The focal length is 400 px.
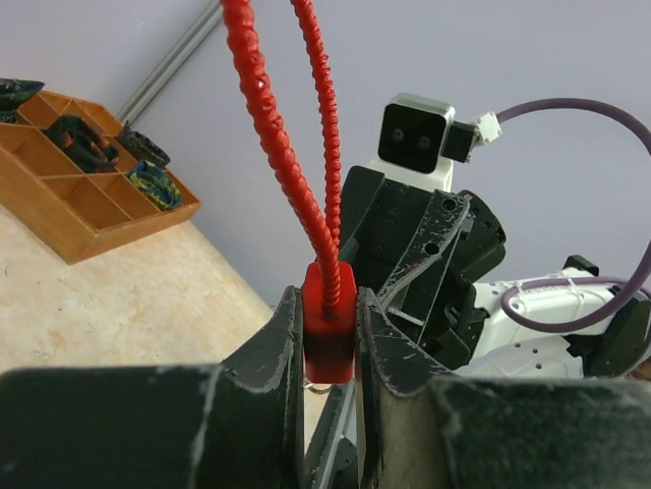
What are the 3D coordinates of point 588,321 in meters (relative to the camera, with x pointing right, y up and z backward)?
(0.259, -0.077, -0.396)

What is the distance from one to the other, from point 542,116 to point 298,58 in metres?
0.480

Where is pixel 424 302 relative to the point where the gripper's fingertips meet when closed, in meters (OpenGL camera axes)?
(0.052, -0.013, -0.076)

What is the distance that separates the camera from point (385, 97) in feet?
2.517

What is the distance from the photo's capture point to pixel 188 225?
762 mm

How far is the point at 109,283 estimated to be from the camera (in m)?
0.468

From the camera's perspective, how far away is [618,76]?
704 mm

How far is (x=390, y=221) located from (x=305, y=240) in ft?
1.874

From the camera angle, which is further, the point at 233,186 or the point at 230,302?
the point at 233,186

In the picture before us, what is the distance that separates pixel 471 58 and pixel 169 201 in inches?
23.76

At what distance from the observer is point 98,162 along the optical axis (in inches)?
20.66

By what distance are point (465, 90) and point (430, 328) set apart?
58.6 centimetres

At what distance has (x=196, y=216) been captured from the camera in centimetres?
84.0

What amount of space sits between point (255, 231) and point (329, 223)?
0.708 metres

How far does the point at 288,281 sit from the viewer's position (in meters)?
0.820

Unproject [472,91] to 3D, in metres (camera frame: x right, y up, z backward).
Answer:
(0.267, 0.289, -0.743)

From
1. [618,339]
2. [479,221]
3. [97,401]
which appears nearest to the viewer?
[97,401]

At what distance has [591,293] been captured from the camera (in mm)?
404

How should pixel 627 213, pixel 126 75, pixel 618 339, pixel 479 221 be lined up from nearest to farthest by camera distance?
1. pixel 479 221
2. pixel 618 339
3. pixel 627 213
4. pixel 126 75

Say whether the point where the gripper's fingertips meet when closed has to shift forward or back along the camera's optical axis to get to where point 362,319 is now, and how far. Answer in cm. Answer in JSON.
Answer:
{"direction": "back", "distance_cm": 3.9}

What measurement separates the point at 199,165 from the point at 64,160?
345mm

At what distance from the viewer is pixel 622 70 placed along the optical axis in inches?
27.67

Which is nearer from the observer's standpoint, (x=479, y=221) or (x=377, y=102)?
(x=479, y=221)

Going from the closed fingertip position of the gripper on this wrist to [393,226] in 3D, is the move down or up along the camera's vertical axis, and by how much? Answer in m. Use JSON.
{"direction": "up", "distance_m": 0.030}

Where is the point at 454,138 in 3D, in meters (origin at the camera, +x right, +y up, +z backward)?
(0.079, 0.068, -0.252)

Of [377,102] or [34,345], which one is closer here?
[34,345]

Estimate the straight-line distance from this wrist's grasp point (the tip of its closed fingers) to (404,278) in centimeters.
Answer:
5.8
